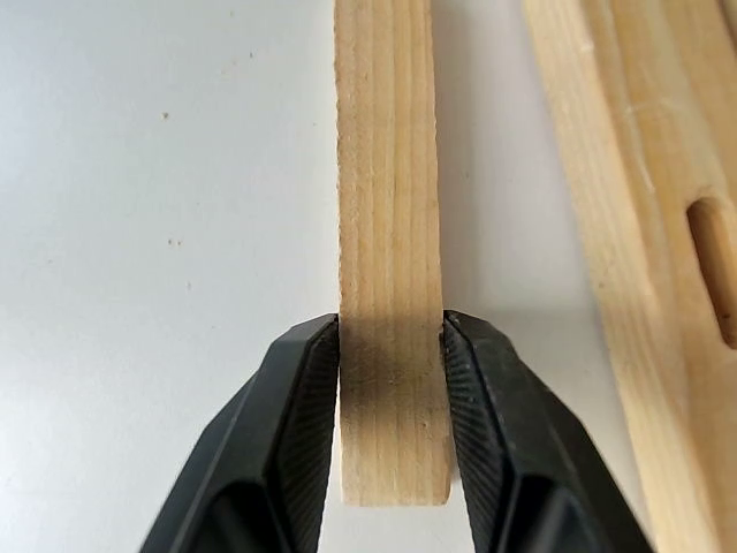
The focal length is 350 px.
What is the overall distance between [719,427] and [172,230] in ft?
0.532

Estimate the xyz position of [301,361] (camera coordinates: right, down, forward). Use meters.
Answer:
(-0.016, 0.012, 0.070)

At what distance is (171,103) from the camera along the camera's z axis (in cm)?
11.7

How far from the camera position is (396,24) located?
0.333 feet

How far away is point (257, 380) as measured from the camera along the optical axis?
0.066m

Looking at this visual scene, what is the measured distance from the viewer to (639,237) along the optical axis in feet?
0.287

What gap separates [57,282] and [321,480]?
107 mm

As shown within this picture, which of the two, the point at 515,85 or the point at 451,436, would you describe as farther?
the point at 515,85

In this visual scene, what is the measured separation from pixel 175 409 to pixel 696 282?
148mm

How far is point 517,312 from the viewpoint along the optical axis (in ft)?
0.366

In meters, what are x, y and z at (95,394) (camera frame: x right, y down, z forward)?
(-0.088, 0.029, 0.107)

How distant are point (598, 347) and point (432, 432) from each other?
6.2cm

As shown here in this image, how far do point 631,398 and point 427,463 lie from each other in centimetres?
6.0

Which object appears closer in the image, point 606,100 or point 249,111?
point 606,100

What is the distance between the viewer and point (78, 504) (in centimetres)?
10.4

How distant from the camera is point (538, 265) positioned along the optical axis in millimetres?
113

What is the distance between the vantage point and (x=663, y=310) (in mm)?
86

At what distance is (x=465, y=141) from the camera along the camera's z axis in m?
0.117

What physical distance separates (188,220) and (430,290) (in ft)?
0.267

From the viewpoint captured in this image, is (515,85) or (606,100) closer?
(606,100)

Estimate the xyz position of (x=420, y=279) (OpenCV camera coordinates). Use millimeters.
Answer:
(11, -5, 93)
